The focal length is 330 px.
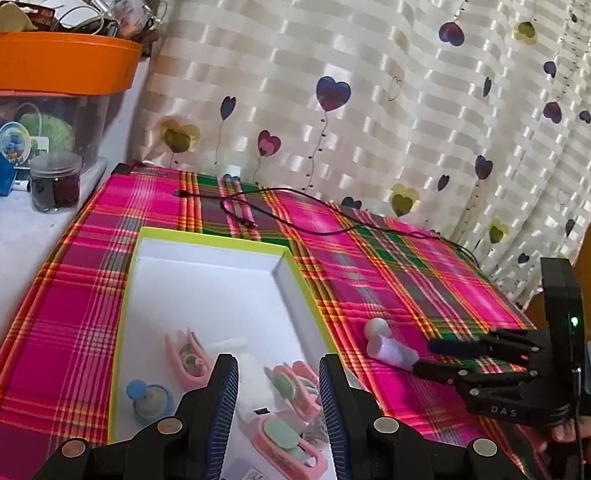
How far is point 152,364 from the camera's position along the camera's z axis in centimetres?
19.7

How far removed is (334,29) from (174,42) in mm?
276

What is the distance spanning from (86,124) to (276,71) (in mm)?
334

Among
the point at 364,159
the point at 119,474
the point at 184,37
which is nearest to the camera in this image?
the point at 119,474

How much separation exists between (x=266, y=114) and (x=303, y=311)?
1.382 feet

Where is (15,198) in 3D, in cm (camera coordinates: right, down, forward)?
(-37.1, -7.0, 31.9)

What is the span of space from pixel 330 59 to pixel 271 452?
58.7cm

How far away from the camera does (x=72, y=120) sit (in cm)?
34.4

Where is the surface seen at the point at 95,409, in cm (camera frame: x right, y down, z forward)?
(-12.3, 10.1, 15.4)

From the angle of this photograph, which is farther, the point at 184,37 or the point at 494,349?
the point at 184,37

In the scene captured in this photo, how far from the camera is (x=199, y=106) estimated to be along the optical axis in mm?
492

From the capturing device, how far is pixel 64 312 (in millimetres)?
207

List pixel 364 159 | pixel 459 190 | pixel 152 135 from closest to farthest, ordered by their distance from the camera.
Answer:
pixel 152 135
pixel 364 159
pixel 459 190

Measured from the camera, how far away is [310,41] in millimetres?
515

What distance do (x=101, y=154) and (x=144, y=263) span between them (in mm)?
375

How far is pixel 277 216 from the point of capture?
50.4cm

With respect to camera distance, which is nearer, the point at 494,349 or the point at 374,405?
the point at 374,405

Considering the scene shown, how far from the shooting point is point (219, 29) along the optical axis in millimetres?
422

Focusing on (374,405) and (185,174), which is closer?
(374,405)

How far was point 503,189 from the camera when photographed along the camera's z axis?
76.7 cm

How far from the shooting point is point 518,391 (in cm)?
17.9

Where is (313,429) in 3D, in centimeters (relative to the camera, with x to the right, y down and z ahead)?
(1.2, 11.2, 17.2)

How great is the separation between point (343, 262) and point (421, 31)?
548 millimetres
